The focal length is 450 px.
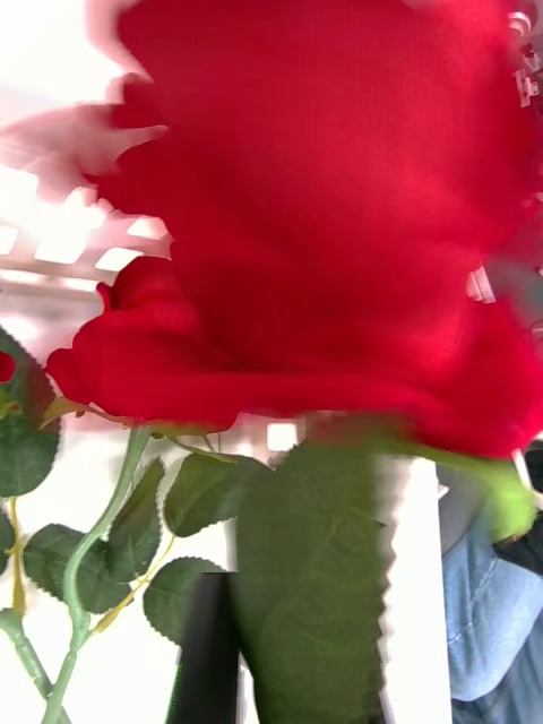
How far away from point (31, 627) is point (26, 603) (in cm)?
1.1

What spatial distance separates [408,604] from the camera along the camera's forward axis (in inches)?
7.76

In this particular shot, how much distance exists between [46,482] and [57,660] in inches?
3.04

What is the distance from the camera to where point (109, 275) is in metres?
0.222

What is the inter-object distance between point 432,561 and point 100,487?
160mm

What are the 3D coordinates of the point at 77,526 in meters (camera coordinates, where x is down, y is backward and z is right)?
(0.076, -0.205, -0.087)

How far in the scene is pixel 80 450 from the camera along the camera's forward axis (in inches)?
8.26

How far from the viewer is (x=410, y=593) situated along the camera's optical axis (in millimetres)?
198

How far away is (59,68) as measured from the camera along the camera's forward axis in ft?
0.734

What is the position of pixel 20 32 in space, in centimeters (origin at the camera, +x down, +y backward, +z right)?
(-16.1, -21.4, -11.9)

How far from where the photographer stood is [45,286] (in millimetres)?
205

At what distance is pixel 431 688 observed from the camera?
19.9 cm

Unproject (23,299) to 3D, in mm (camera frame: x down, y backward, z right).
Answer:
(-29, -199, -109)

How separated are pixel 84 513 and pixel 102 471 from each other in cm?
2.0

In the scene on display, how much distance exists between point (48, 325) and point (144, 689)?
0.180 meters

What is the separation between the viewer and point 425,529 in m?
0.204

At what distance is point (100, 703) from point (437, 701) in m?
0.153

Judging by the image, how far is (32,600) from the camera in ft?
0.629
